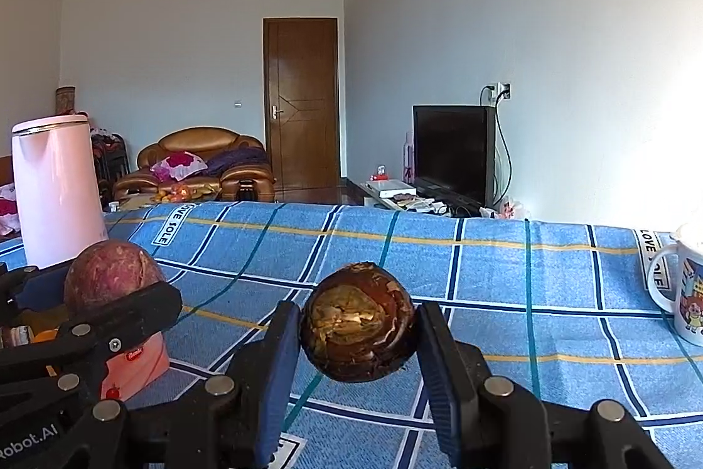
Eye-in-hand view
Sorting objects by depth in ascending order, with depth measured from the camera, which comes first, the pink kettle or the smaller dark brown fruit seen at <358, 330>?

the smaller dark brown fruit

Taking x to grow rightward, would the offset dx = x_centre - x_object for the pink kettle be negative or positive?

positive

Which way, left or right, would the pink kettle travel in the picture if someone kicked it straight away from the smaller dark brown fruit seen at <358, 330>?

left

